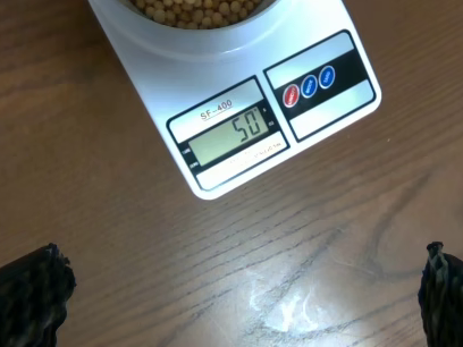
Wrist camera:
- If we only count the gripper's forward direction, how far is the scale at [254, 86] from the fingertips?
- 6.6 inches
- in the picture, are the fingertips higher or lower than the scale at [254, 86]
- lower
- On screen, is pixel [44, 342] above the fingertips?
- no
